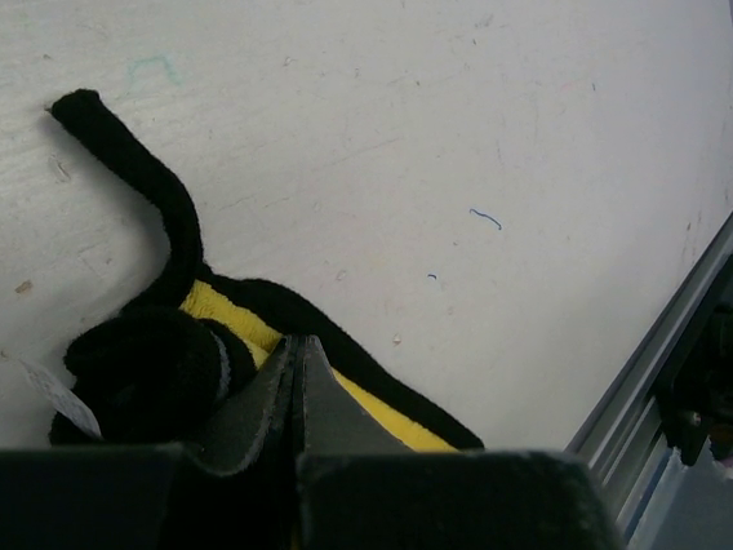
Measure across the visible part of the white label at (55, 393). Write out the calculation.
Real size ≈ 2.5 cm
Endpoints: (20, 360), (101, 435)
Size in the image = √((101 - 20)² + (435 - 360)²) = 110 px
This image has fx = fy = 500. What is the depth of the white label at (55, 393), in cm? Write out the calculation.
Distance = focal length × real size / size in the image = 500 × 2.5 / 110 = 11.4 cm
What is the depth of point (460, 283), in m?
0.210
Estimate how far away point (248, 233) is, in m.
0.151
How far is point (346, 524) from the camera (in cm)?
3.0
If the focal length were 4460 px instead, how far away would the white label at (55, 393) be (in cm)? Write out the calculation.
Distance = focal length × real size / size in the image = 4460 × 2.5 / 110 = 101.4 cm
